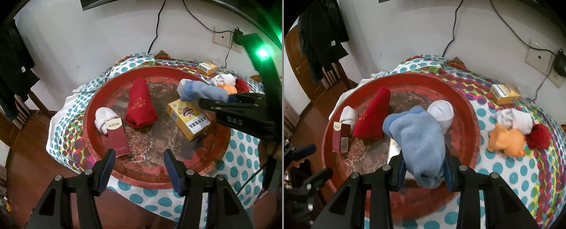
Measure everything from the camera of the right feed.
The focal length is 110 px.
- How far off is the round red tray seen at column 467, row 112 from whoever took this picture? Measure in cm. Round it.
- Around 19 cm.
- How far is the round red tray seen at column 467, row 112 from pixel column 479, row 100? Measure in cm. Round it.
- Around 9 cm.
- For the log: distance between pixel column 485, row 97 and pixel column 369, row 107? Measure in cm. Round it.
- Around 27 cm.
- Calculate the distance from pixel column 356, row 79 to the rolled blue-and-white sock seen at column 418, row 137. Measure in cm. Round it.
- Around 161 cm.
